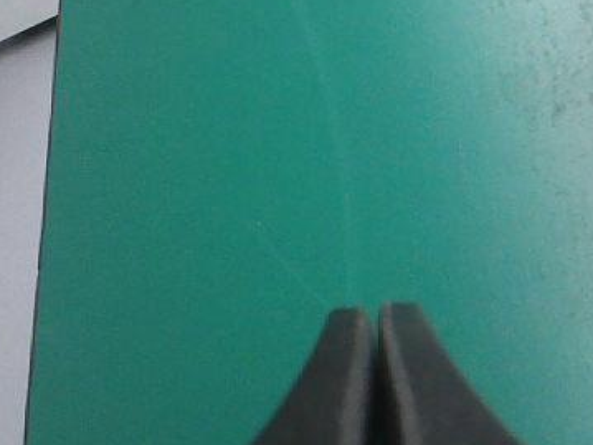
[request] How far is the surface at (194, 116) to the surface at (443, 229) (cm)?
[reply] 18.3
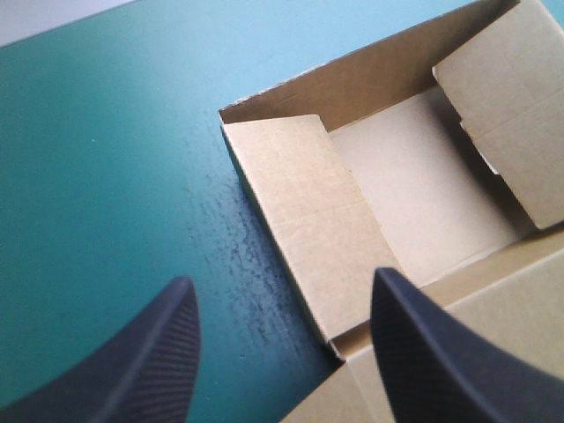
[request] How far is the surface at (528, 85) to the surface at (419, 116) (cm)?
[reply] 11.6
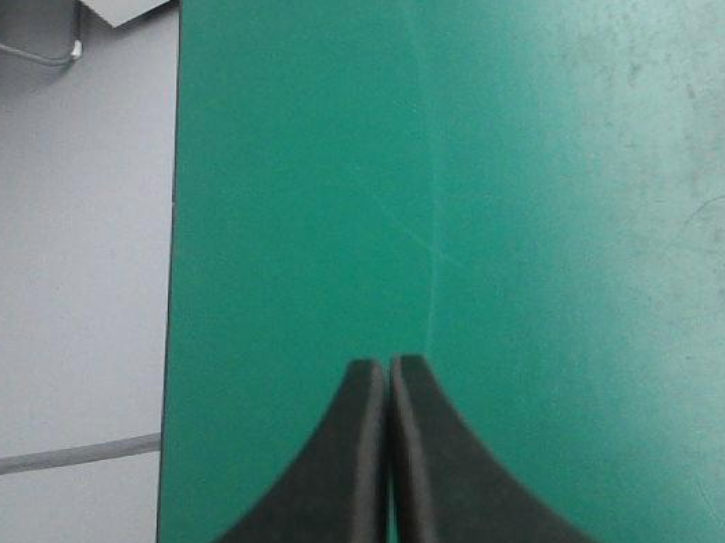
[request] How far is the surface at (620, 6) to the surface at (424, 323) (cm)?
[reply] 21.9
